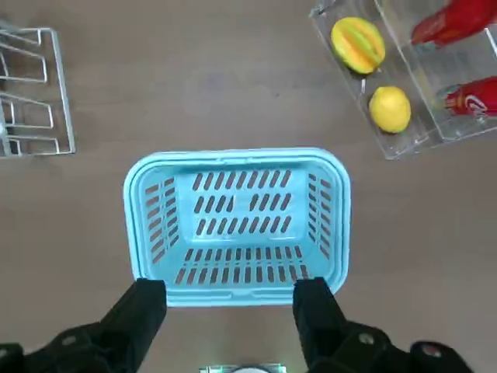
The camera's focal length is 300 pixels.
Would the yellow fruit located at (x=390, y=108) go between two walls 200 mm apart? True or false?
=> True.
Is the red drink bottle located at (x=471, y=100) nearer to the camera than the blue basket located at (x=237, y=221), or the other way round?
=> The red drink bottle.
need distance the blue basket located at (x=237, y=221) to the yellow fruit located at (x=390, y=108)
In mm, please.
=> Approximately 351 mm.
